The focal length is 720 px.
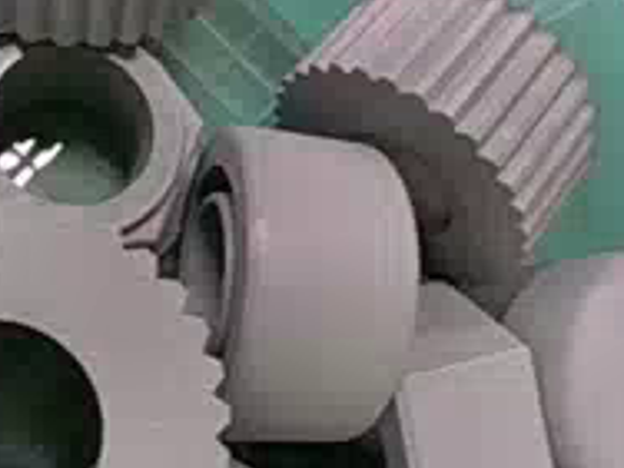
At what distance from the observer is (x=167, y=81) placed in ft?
0.75

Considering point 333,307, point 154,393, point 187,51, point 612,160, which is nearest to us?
point 154,393

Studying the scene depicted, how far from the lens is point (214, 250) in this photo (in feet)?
0.74

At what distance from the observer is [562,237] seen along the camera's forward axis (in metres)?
0.30

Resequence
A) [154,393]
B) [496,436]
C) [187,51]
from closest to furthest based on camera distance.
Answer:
[154,393] < [496,436] < [187,51]

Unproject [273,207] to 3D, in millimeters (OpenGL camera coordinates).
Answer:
(-10, 7, -183)

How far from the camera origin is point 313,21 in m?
0.30

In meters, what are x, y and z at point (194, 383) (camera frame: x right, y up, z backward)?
(-0.028, -0.035, -0.166)

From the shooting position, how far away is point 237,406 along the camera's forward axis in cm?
18.8

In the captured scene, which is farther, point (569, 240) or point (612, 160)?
point (569, 240)

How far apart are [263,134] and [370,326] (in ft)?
0.20

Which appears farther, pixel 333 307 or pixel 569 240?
pixel 569 240

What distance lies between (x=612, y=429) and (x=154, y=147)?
16.5 cm

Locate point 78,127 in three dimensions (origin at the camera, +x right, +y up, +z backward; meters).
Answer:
(-0.085, 0.039, -0.260)

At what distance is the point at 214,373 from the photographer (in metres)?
0.17

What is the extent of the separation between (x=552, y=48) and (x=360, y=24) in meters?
0.06

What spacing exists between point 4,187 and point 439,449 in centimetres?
15.0

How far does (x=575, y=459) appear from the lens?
0.721 feet

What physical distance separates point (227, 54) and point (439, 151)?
0.12 meters

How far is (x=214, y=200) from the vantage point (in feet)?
0.69

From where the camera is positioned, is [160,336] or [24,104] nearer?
[160,336]

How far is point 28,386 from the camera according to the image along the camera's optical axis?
230 millimetres

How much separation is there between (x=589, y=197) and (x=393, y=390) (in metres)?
0.13
